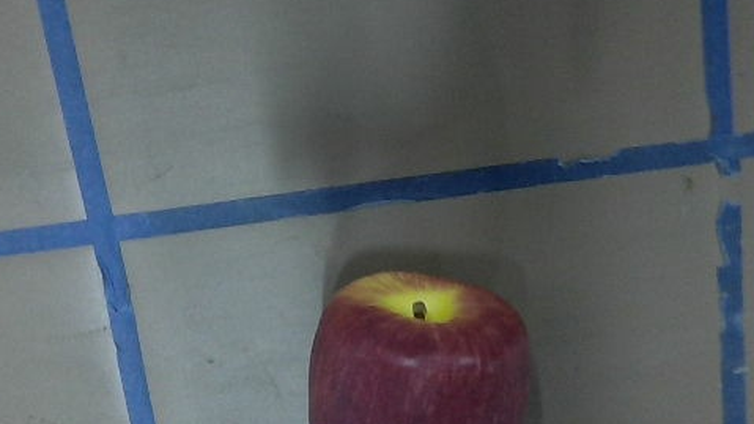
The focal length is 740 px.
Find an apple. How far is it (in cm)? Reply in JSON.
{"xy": [421, 368], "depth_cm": 22.1}
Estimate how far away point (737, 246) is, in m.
0.267
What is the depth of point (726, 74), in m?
0.252
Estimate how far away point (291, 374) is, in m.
0.276
